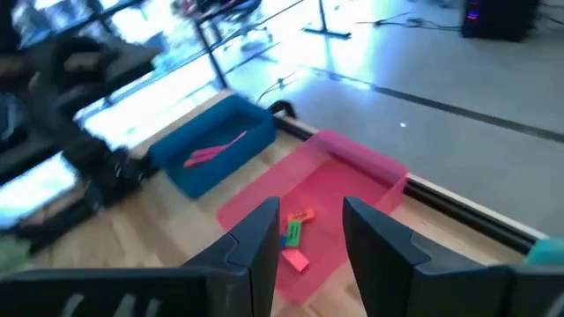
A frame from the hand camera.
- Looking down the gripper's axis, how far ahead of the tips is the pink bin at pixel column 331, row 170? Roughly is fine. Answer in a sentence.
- The pink bin at pixel column 331, row 170 lies ahead of the gripper tips, along the gripper axis, by 41 centimeters.
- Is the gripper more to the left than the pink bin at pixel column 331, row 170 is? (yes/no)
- yes
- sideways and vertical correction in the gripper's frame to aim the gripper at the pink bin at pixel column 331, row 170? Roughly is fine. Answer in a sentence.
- The sideways and vertical offset from the gripper's axis to the pink bin at pixel column 331, row 170 is 7 centimeters to the right and 16 centimeters down.
